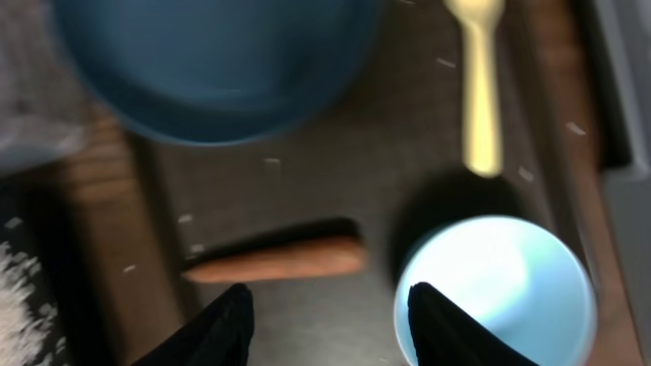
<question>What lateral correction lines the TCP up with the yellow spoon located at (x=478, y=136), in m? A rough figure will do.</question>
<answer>right 0.11</answer>
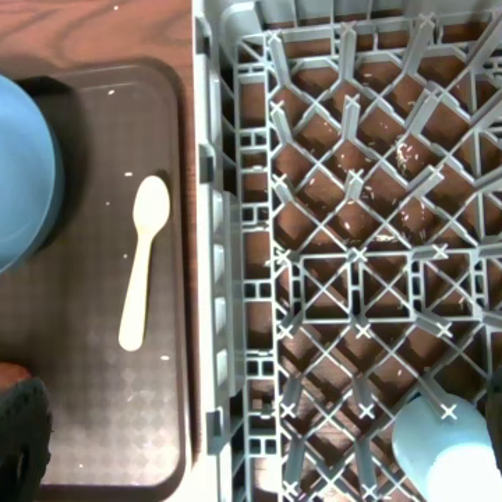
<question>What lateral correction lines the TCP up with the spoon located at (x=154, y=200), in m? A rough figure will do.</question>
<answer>left 0.10</answer>
